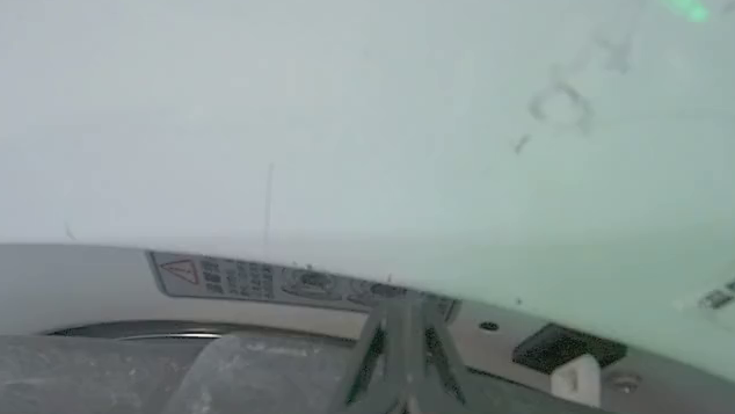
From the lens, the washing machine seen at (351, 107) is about 3 in away.
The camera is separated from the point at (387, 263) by 4 in.
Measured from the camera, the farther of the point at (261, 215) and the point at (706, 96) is the point at (261, 215).
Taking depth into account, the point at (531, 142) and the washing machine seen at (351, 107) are 1 in apart.
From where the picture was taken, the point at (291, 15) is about 3 in away.
